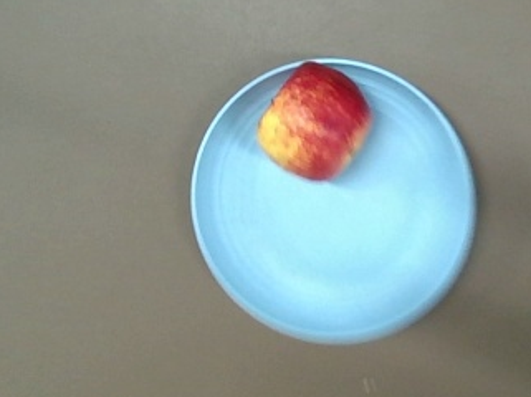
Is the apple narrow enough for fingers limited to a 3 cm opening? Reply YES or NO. NO
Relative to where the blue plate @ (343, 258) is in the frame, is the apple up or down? up
